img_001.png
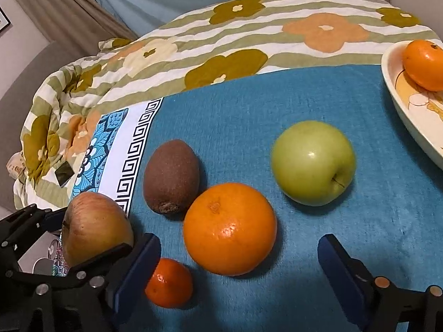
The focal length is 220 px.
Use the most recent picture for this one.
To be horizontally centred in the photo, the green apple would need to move left.
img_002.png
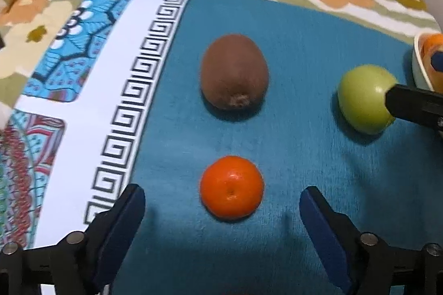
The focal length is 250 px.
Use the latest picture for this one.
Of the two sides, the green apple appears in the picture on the right.
